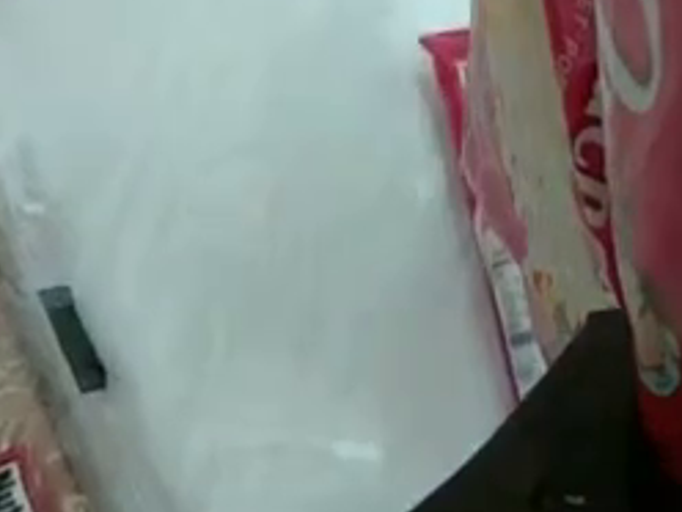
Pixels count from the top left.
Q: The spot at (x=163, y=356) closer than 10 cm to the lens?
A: no
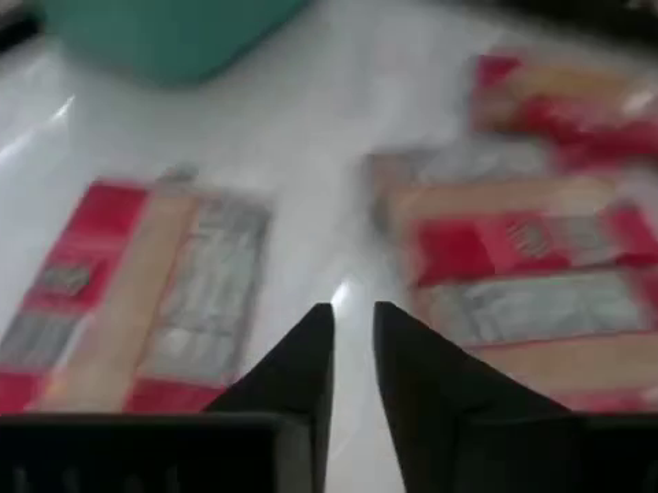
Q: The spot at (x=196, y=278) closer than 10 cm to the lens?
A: no
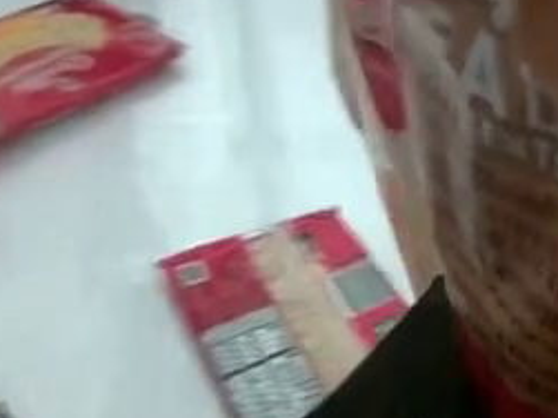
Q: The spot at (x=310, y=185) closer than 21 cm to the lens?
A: no
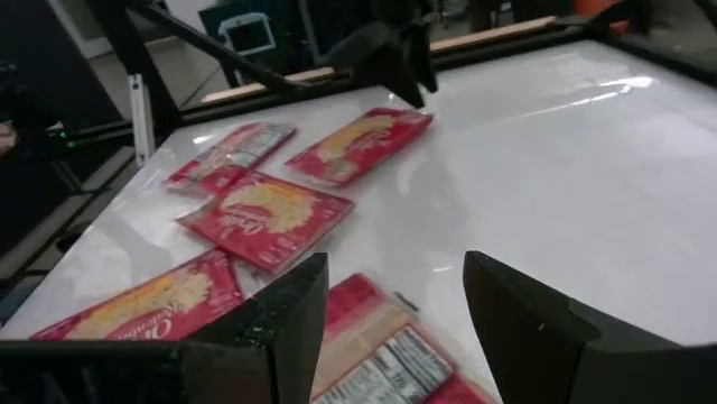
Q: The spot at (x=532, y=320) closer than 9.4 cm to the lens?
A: yes
